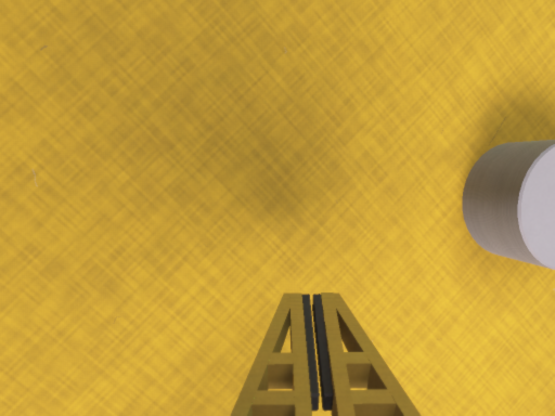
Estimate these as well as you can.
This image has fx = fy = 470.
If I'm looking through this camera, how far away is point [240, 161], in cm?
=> The distance from the camera to point [240, 161] is 14.9 cm.
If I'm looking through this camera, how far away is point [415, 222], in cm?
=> Point [415, 222] has a depth from the camera of 16.7 cm.
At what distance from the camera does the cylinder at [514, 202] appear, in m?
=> Along the camera's viewing axis, the cylinder at [514, 202] is 0.145 m out.
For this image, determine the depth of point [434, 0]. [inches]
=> The depth of point [434, 0] is 6.3 in.
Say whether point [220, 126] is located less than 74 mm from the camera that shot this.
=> no
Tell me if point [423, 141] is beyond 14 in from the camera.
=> no
